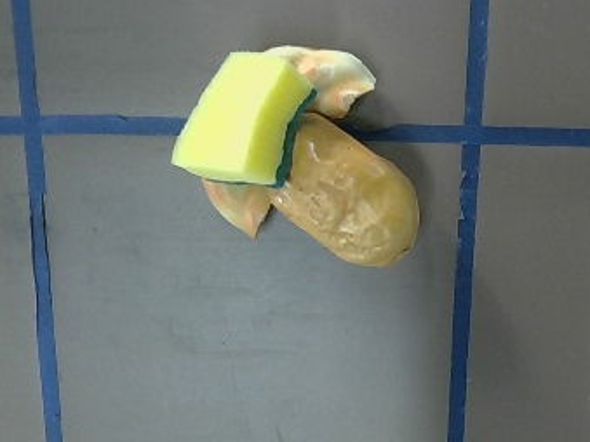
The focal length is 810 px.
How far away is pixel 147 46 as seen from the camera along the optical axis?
0.452 meters

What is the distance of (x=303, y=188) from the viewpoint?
1.311ft

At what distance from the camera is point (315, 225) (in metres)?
0.404

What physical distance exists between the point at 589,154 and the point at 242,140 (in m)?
0.190

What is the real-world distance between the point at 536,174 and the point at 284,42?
154mm

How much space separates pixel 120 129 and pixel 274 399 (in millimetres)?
172

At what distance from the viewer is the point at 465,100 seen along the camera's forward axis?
1.423ft

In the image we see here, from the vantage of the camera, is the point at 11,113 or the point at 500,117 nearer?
the point at 500,117

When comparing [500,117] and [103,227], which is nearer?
[500,117]

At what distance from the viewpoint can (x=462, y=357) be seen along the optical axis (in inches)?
17.55

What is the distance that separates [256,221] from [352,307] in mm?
73

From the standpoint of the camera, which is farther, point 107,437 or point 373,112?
point 107,437

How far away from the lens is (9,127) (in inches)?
18.33

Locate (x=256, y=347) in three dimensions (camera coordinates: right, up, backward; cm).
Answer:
(-2.2, -7.2, -46.0)

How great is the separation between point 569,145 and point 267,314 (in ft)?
0.630

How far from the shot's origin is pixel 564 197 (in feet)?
1.414

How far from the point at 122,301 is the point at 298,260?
10.3 cm

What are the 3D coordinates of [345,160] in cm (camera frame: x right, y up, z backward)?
(2.5, 2.9, -39.8)

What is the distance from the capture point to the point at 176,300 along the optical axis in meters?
0.464

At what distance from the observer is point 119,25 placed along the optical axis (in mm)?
453

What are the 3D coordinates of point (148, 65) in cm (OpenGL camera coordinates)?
(-7.8, 8.3, -45.3)
